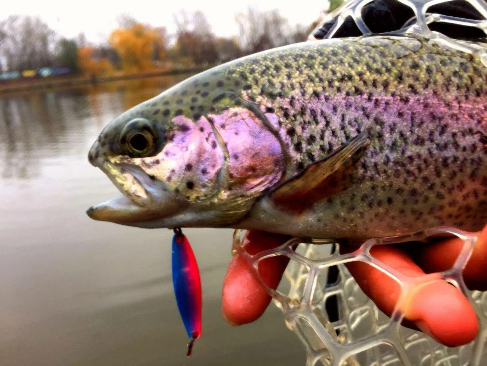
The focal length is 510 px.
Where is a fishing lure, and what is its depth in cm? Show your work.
Pixel: (186, 286)
Endpoints: (179, 227), (190, 354)
Size in pixels = sqrt((190 - 179)^2 + (354 - 227)^2) = 127 px
Physical size: about 5.0 cm
Distance from the camera = focal length * physical size / size in pixels = 510 * 5.0 / 127 = 20.1 cm
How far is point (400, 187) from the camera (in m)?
0.193
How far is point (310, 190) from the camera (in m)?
0.190
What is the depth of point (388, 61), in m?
0.199
